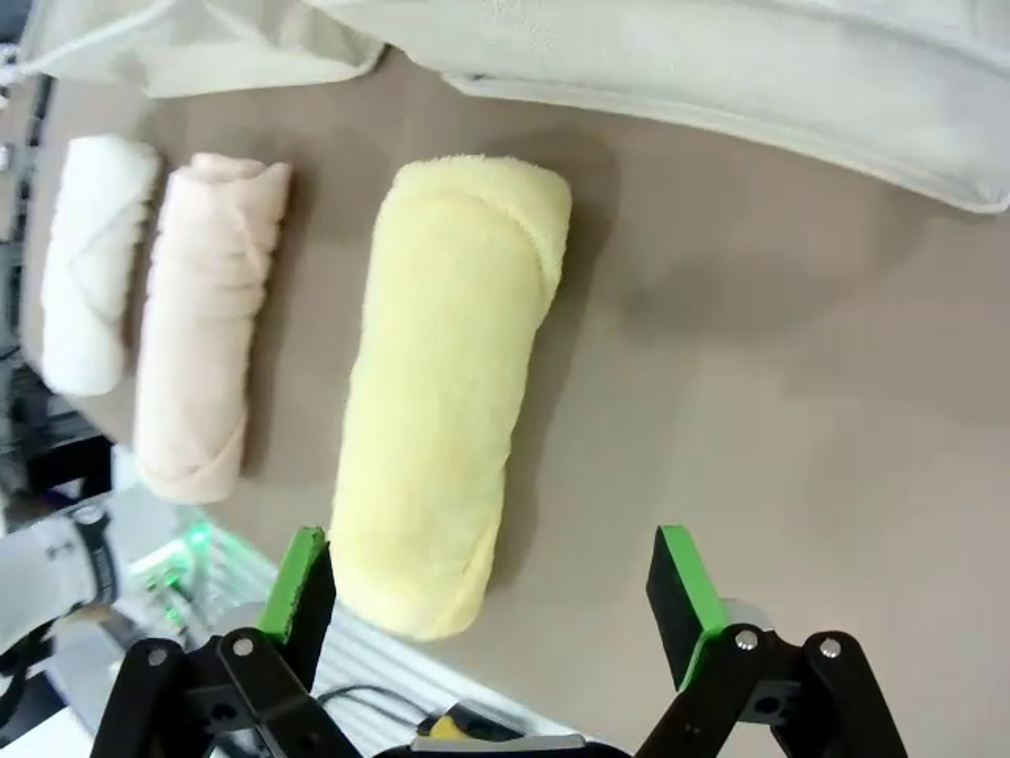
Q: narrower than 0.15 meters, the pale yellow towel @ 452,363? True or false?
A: True
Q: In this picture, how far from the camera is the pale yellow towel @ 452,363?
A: 0.214 meters
